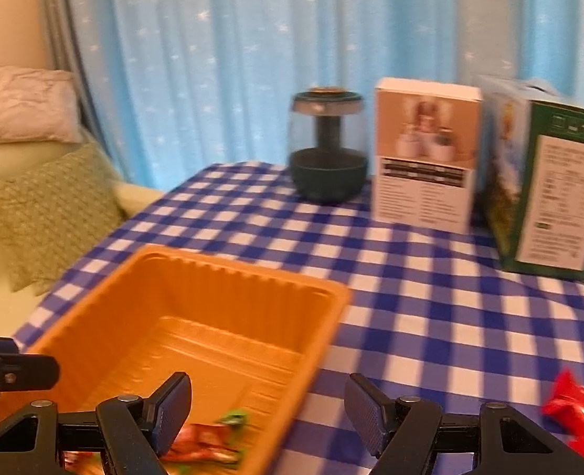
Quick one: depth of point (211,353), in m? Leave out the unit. 0.333
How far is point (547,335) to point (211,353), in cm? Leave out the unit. 32.5
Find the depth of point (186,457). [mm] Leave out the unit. 226
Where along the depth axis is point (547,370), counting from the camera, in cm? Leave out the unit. 28.3
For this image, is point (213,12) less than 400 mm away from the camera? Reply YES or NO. NO
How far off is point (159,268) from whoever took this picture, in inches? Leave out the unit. 14.4
